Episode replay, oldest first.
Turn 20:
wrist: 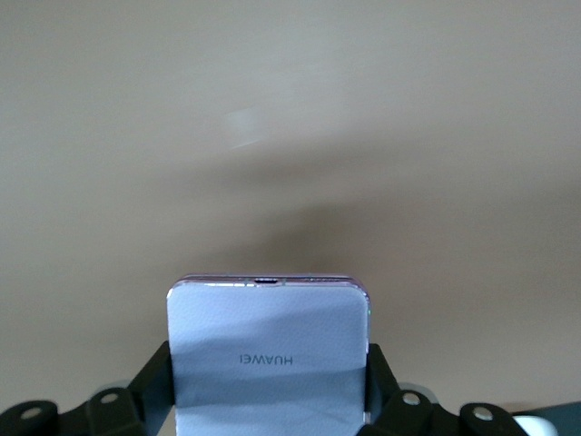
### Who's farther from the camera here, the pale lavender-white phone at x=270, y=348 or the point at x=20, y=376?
point at x=20, y=376

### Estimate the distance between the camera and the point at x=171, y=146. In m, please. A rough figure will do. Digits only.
0.32

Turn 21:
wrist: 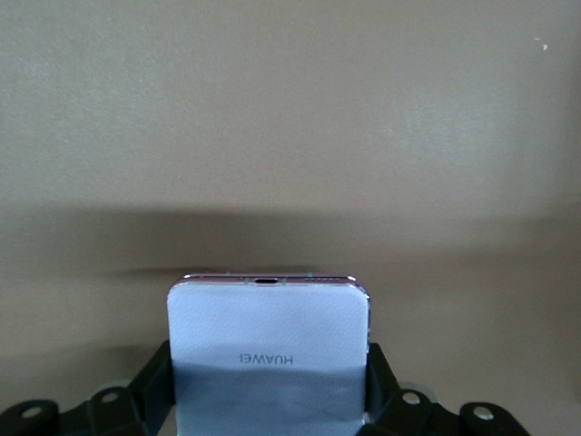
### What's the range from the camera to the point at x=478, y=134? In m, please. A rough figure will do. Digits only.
0.21

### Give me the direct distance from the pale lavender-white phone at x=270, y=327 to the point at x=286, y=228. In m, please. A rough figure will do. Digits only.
0.06

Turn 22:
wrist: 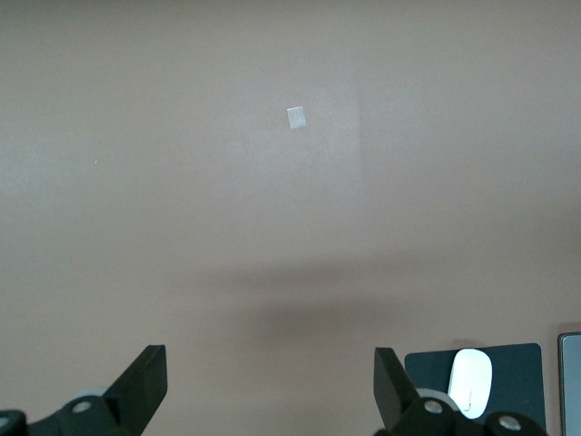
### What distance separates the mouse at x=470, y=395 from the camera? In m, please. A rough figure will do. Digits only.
0.53

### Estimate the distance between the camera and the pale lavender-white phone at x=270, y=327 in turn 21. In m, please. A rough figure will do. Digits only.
0.13

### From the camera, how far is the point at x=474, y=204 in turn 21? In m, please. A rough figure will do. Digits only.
0.21

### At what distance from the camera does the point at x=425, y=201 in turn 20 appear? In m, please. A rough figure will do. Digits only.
0.34

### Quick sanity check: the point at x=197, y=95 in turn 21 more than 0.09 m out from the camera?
yes

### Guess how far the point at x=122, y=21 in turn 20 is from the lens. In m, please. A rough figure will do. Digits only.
0.29

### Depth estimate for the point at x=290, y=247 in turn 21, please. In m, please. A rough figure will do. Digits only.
0.18

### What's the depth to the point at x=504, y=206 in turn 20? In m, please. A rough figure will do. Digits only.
0.34

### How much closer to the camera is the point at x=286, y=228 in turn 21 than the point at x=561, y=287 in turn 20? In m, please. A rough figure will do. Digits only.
0.19

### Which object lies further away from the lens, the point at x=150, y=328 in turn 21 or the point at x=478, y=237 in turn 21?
point at x=478, y=237 in turn 21

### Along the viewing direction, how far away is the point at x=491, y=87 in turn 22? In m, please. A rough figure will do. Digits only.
0.50

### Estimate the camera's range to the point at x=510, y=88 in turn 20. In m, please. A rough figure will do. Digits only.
0.31

